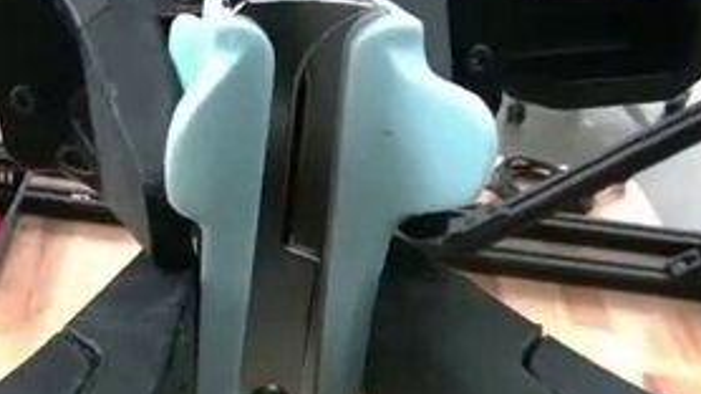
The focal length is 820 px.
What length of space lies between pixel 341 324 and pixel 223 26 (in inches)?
1.48

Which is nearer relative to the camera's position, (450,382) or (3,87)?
(450,382)

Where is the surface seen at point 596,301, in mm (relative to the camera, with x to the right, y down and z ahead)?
(201, 86, 738)

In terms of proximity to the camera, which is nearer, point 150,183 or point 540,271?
point 150,183

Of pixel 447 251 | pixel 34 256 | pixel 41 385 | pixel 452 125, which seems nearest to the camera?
pixel 41 385

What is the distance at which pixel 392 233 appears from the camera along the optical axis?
0.310ft

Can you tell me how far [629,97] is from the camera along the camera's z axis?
18.2cm

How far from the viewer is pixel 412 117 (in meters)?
0.089

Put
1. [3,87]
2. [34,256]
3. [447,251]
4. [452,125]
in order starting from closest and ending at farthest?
[452,125] → [3,87] → [34,256] → [447,251]

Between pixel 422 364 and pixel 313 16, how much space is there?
0.122 feet

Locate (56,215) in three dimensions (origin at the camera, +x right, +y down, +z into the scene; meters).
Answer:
(-0.249, 0.017, 0.665)

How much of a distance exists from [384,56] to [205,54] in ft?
0.063

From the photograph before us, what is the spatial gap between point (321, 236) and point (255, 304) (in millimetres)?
11

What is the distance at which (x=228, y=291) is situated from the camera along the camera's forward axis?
3.68 inches

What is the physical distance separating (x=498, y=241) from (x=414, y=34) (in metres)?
0.669

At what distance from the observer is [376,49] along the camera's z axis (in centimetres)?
8.6

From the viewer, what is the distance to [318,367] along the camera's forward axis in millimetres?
99

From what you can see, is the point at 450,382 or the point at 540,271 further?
the point at 540,271

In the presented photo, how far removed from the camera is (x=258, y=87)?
8.6 centimetres

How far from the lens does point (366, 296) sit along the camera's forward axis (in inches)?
3.75

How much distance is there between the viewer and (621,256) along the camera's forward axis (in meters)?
0.782

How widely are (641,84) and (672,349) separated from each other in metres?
0.583

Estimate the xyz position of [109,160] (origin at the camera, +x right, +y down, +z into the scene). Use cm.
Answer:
(-3.3, -0.5, 10.7)
